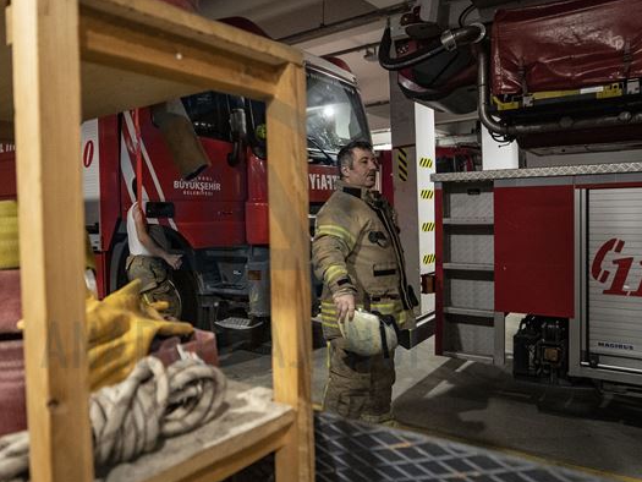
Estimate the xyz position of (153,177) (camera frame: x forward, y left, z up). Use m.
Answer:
(3.70, 1.28, 0.48)

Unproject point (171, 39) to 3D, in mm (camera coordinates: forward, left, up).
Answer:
(711, 219, 292)

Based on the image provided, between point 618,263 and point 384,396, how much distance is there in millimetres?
1456

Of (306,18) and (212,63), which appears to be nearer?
(212,63)

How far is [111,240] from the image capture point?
11.9 ft

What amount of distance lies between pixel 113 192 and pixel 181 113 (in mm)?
2782

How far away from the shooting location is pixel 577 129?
3.45 m

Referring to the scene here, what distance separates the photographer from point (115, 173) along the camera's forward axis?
141 inches

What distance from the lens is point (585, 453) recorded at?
317 cm

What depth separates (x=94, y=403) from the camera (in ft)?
2.16

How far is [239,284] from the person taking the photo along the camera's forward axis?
4704 mm

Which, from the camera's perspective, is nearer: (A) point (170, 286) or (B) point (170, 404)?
(B) point (170, 404)

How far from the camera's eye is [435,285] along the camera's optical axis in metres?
3.73

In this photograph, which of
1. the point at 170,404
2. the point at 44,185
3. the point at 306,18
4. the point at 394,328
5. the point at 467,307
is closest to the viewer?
the point at 44,185

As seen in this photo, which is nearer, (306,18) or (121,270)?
(121,270)

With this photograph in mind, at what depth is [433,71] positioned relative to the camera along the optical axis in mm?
3911

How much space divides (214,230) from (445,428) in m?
2.21

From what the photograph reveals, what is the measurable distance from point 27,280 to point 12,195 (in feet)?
13.2

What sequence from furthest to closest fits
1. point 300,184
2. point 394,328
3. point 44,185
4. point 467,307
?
point 467,307 → point 394,328 → point 300,184 → point 44,185

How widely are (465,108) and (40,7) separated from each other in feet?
14.0

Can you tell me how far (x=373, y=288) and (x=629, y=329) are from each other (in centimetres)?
134

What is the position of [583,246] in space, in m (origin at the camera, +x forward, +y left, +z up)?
(3.18, -1.42, -0.03)

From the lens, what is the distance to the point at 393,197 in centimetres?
640
